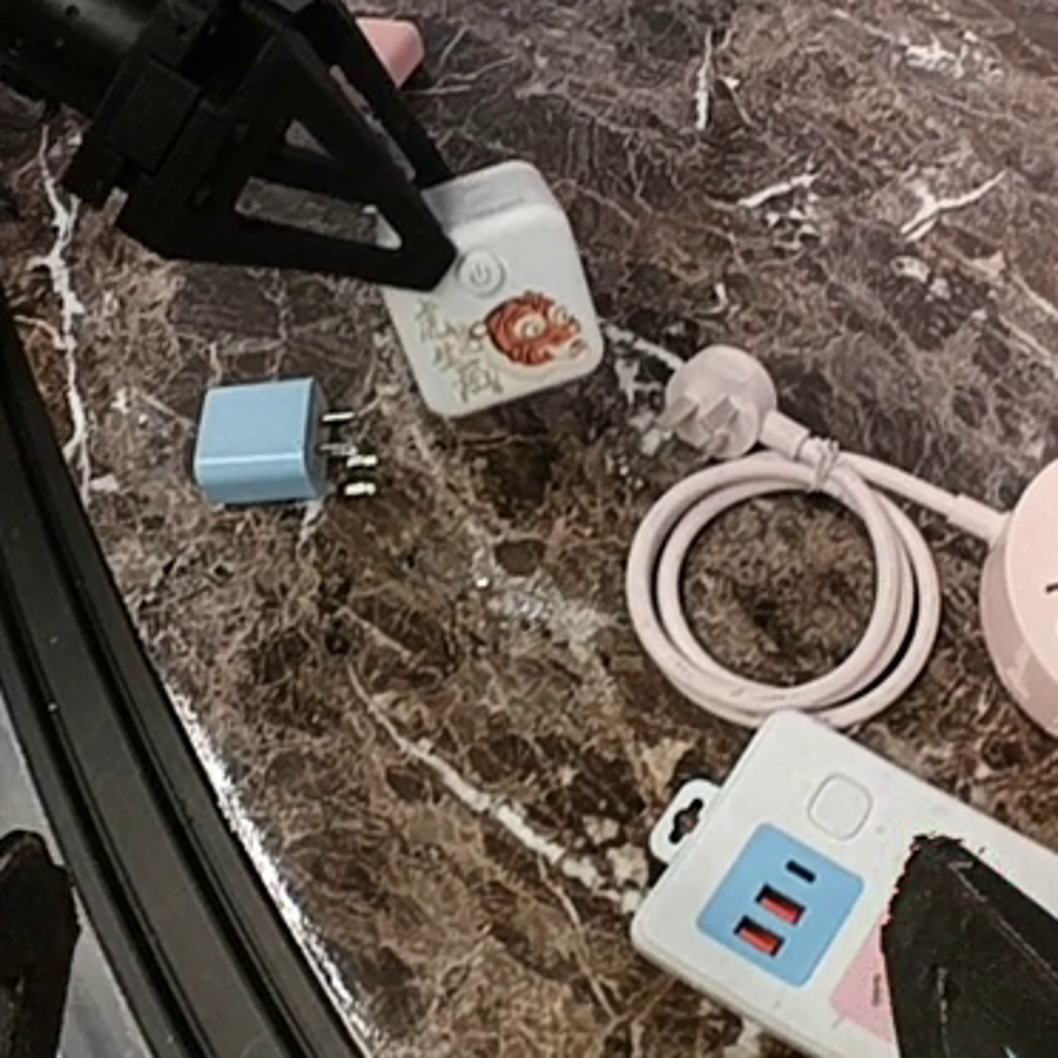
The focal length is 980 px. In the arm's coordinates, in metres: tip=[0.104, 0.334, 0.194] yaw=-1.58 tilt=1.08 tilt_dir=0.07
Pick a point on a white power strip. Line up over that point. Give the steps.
White power strip: pixel (769, 905)
Spot straight below the gripper: (583, 981)
Gap right in the image ~ 0.051 m
Gap up in the image ~ 0.015 m
Image right, in the arm's axes = (cos(yaw), sin(yaw)) = (cos(-1.58), sin(-1.58)) = (-0.009, -1.000)
Image up, in the arm's axes = (-sin(yaw), cos(yaw)) = (1.000, -0.009)
Move = gap right * image right + gap up * image up = 0.051 * (-0.009, -1.000) + 0.015 * (1.000, -0.009) = (0.015, -0.051) m
Goal = tip + move = (0.104, 0.334) + (0.015, -0.051) = (0.119, 0.283) m
Length of the move = sqrt(0.015**2 + (-0.051)**2) = 0.053 m
Lined up before the move (within 0.02 m)? 0.053 >= 0.02, so no
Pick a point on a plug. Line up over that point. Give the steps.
Plug: pixel (718, 396)
Spot straight below the gripper: (583, 981)
Gap right in the image ~ 0.054 m
Gap up in the image ~ 0.178 m
Image right, in the arm's axes = (cos(yaw), sin(yaw)) = (cos(-1.58), sin(-1.58)) = (-0.009, -1.000)
Image up, in the arm's axes = (-sin(yaw), cos(yaw)) = (1.000, -0.009)
Move = gap right * image right + gap up * image up = 0.054 * (-0.009, -1.000) + 0.178 * (1.000, -0.009) = (0.178, -0.056) m
Goal = tip + move = (0.104, 0.334) + (0.178, -0.056) = (0.282, 0.278) m
Length of the move = sqrt(0.178**2 + (-0.056)**2) = 0.187 m
Lined up before the move (within 0.02 m)? 0.187 >= 0.02, so no
